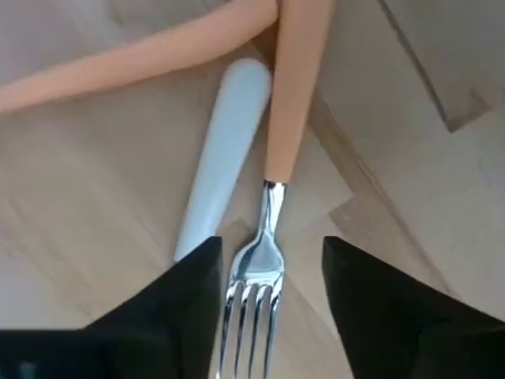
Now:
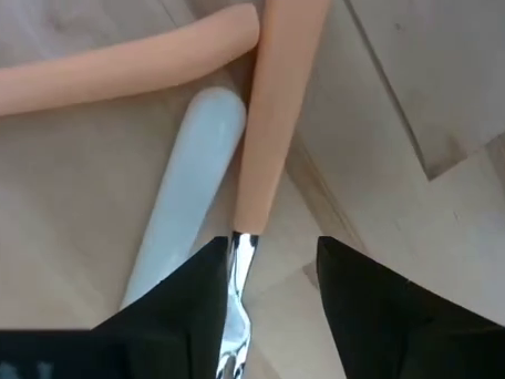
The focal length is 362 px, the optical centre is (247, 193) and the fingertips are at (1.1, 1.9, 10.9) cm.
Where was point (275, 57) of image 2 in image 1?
[290, 34]
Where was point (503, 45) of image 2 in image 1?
out of view
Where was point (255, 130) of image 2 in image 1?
[277, 99]
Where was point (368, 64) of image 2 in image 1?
[384, 22]
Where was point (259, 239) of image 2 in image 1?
[288, 186]
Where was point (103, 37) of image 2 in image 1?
[153, 25]
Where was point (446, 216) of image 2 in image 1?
[469, 166]
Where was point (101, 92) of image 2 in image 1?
[143, 73]
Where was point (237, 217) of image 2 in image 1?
[267, 171]
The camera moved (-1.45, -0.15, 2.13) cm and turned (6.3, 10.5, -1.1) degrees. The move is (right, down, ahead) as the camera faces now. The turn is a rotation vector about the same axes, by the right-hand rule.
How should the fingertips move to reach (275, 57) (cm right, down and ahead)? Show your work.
Same point in image 1: (290, 34)
Lens distortion: small
With the camera's turn undone = (290, 34) rotated by (-6.3, -10.5, 1.1) degrees = (226, 80)
Shift in x = 226 − 275 = -49 px
Pixels from centre = 226 − 247 = -21 px
Depth = (focal length × move right − pixels from centre × move ahead) ÷ shift = (362 × (-1.45) − (-21) × 2.13) ÷ (-49) = (-524.9 − (-44.73)) ÷ (-49) = -480.17 ÷ (-49) = 9.8 cm
Right of the camera = (x − centre x) × depth ÷ focal length = (275 − 247) × 9.8 ÷ 362 = 0.8 cm
Down from the camera = (y − centre y) × depth ÷ focal length = (57 − 193) × 9.8 ÷ 362 = -3.7 cm
Offset = (right, down, depth) − fingertips = (0.8, -3.7, 9.8) − (1.1, 1.9, 10.9) = (-0.3, -5.6, -1.1) cm
If I closed now, would that point be between the fingertips? no
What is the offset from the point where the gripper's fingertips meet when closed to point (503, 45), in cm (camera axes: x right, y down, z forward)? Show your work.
Same point in image 1: out of view, so can't triangulate
Depth by eye ≈ 12.7 cm
Right of the camera = (x − centre x) × depth ÷ focal length = (503 − 247) × 12.7 ÷ 362 = 9.0 cm
Down from the camera = (y − centre y) × depth ÷ focal length = (45 − 193) × 12.7 ÷ 362 = -5.2 cm
Offset = (right, down, depth) − fingertips = (9.0, -5.2, 12.7) − (1.1, 1.9, 10.9) = (7.9, -7.1, 1.8) cm
If I closed now, would that point be between the fingertips? no
